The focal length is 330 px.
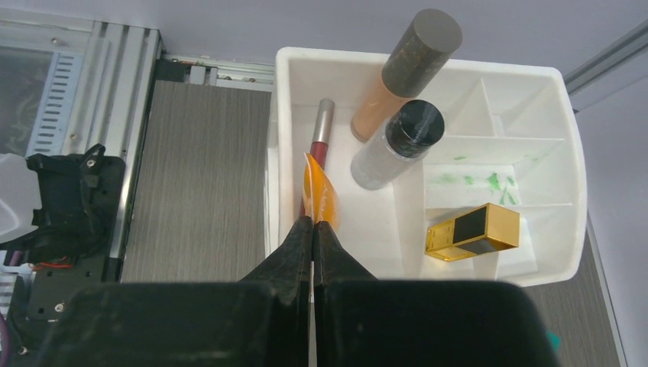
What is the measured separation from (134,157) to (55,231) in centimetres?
18.2

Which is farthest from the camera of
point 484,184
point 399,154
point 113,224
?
point 113,224

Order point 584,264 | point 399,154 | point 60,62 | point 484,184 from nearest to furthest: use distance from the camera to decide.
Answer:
point 399,154
point 484,184
point 60,62
point 584,264

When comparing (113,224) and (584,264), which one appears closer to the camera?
(113,224)

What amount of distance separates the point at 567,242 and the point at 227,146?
406mm

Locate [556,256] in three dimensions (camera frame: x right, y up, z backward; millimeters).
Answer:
(191, -56, -264)

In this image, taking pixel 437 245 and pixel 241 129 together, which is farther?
pixel 241 129

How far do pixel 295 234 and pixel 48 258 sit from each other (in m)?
0.315

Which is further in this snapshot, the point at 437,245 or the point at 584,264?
the point at 584,264

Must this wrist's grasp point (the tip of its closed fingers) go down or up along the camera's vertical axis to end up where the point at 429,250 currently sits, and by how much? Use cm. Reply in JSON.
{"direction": "down", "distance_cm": 3.0}

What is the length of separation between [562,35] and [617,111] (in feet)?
0.527

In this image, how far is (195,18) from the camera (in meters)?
0.484

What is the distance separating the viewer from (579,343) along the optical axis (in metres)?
0.489

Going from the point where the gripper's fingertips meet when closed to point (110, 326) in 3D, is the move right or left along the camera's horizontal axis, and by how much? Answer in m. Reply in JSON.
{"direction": "left", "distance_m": 0.017}

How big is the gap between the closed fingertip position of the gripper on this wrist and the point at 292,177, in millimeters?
62

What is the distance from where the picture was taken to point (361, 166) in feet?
0.821

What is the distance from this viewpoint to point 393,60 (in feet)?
0.664

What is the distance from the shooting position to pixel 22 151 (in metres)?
0.419

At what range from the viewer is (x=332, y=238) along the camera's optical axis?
11.7cm

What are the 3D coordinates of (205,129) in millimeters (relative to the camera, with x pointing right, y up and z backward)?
(-165, 83, -475)

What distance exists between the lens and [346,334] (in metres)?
0.033

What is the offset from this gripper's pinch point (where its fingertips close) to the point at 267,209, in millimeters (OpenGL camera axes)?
(-69, -12, -302)

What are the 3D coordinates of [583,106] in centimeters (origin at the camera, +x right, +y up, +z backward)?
(48.5, 14.9, -60.2)

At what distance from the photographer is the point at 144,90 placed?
47.2 cm

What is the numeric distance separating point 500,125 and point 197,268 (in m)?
0.382

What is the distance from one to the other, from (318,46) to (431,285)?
55.9 centimetres

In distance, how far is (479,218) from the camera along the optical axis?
0.207 m
